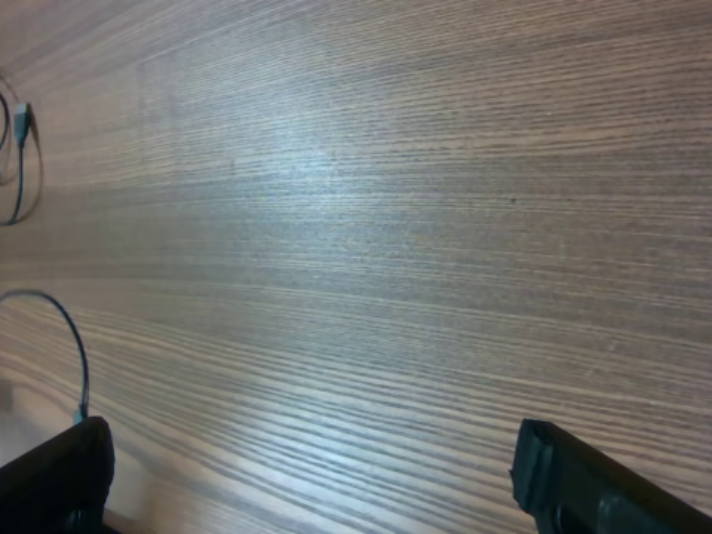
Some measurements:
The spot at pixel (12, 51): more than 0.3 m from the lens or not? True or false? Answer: True
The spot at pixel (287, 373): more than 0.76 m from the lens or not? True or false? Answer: False
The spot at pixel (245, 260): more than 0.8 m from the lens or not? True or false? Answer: False
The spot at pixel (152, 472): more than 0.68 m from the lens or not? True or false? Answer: False
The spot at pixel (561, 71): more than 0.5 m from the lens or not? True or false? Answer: False
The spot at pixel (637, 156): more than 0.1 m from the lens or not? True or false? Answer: True
